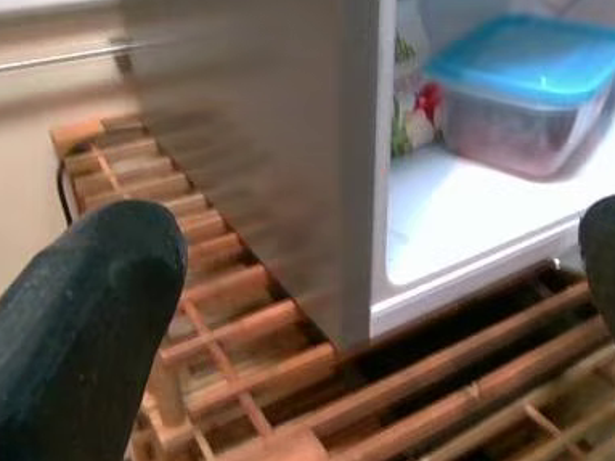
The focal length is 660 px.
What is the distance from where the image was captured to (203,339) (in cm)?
42.7

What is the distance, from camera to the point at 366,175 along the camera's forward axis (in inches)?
13.45

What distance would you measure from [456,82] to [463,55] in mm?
41

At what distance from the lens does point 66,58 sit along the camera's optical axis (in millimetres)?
641

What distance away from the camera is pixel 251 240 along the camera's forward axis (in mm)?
478

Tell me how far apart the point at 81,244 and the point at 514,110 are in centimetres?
43.3

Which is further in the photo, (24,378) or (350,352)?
(350,352)

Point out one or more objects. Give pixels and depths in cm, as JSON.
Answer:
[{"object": "wooden slatted rack", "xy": [346, 426], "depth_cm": 38.5}, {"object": "blue lid", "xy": [529, 90], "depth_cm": 45.0}]

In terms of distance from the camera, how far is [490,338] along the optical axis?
41.5 cm

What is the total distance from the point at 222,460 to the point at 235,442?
3.8 cm

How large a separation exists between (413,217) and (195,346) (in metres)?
0.173

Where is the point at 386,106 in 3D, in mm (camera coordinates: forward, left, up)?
(325, -40, 62)

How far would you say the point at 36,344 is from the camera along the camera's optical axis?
65 millimetres

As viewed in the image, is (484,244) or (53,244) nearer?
(53,244)

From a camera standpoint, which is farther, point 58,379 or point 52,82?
point 52,82

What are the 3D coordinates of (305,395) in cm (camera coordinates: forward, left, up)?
(41.4, 0.0, -10.1)

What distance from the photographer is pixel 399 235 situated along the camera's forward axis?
451 millimetres

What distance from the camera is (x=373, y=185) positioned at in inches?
13.65
